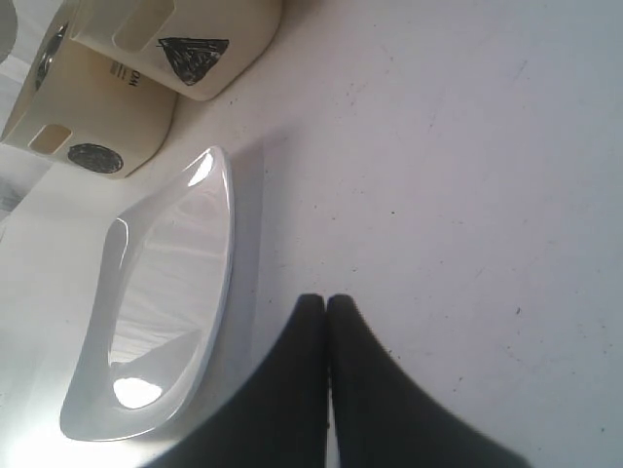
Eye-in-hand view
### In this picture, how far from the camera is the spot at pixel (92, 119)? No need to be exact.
0.54 meters

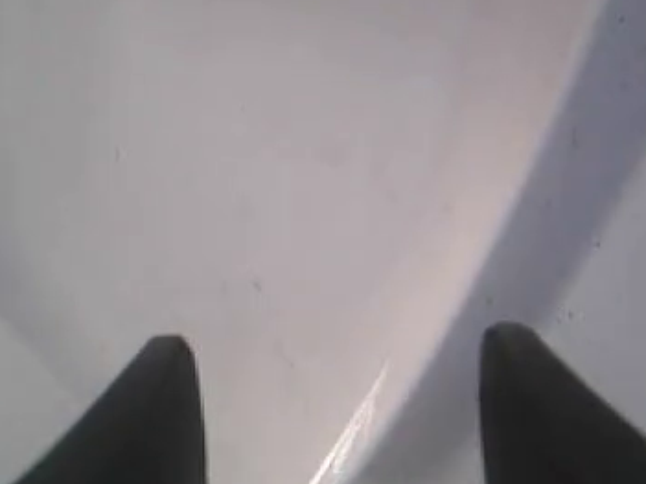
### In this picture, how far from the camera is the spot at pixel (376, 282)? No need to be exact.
0.21 meters

